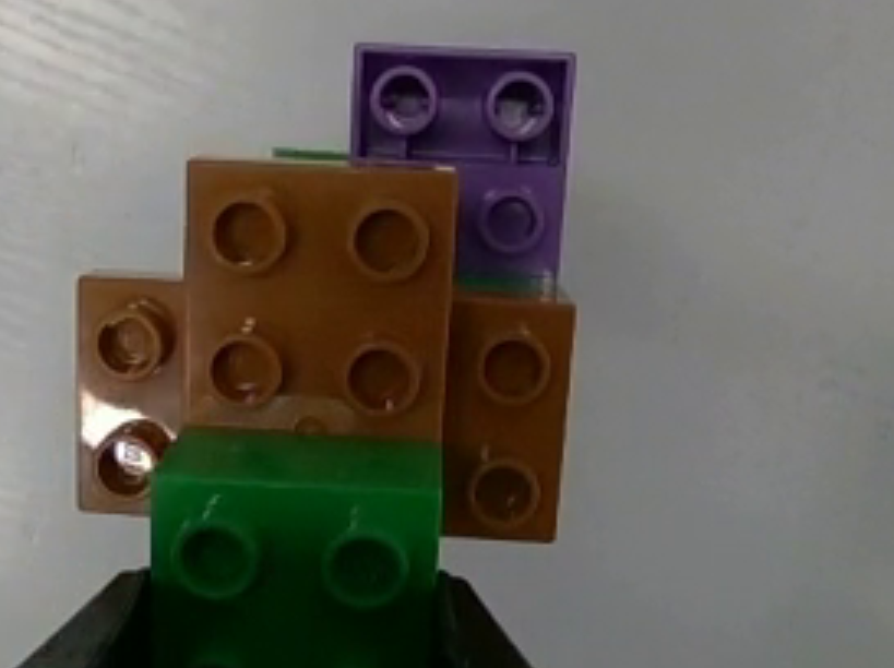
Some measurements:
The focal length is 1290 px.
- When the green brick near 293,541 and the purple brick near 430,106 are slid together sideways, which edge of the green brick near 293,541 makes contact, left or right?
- right
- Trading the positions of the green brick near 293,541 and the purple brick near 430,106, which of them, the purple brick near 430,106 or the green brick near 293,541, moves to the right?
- the green brick
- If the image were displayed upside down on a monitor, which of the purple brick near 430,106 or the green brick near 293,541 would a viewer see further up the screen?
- the green brick
